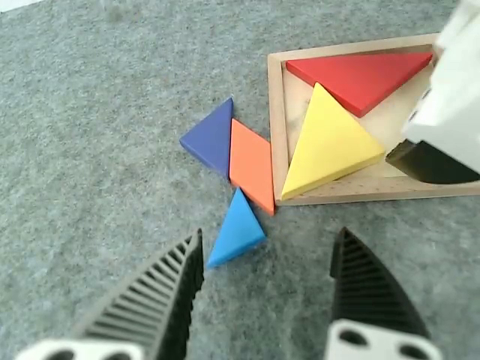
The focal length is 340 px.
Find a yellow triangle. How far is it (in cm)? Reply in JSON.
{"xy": [328, 146], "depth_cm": 19.7}
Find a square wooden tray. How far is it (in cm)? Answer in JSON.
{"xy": [277, 127], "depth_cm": 21.7}
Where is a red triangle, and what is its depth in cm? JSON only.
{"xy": [360, 75], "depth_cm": 22.4}
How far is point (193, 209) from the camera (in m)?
0.201
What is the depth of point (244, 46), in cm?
26.6
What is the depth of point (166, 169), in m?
0.220
